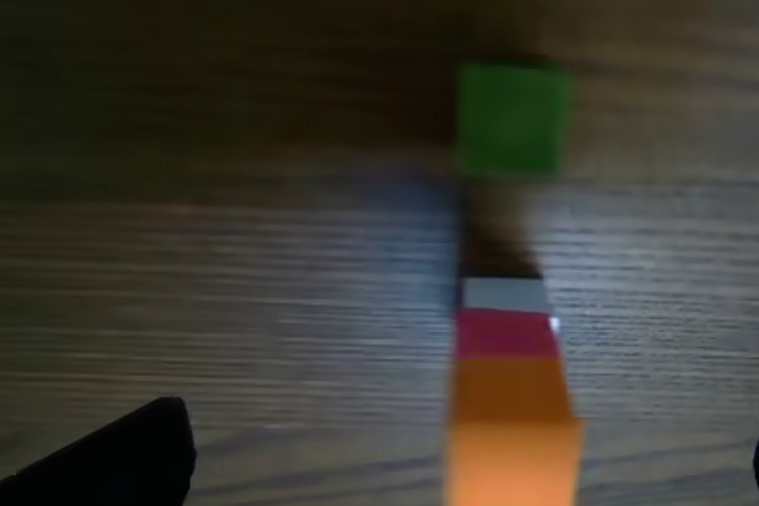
Lining the jaws up with the green cube requires a translation of 7 mm right and 34 mm up.
Along where the gripper points, the separation between its tips and the green cube is 70 mm.
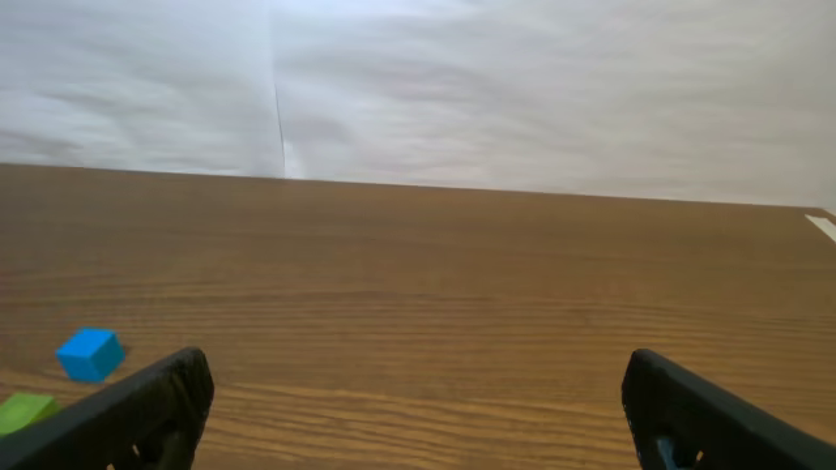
Lining the jaws up with the green cube seen at (24, 411) requires a translation of 242 mm left and 142 mm down.
Along where the gripper points, the separation between its tips and the green cube seen at (24, 411) is 101 mm.
